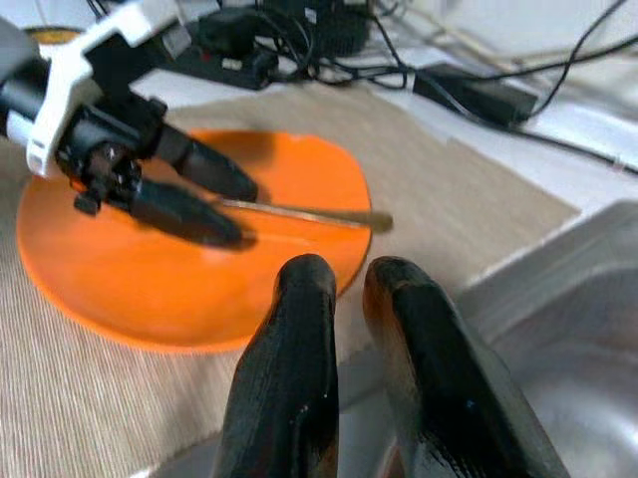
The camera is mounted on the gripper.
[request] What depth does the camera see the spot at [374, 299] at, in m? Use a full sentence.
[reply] The distance between the lens and the spot at [374, 299] is 0.095 metres.
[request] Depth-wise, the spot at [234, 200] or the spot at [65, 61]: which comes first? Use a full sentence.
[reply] For the spot at [234, 200] versus the spot at [65, 61], closer to the camera is the spot at [65, 61].
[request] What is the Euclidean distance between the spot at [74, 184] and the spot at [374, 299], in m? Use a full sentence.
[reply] Taking depth into account, the spot at [74, 184] and the spot at [374, 299] are 0.203 metres apart.
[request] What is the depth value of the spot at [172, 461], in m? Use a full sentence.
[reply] The spot at [172, 461] sits 0.161 metres from the camera.
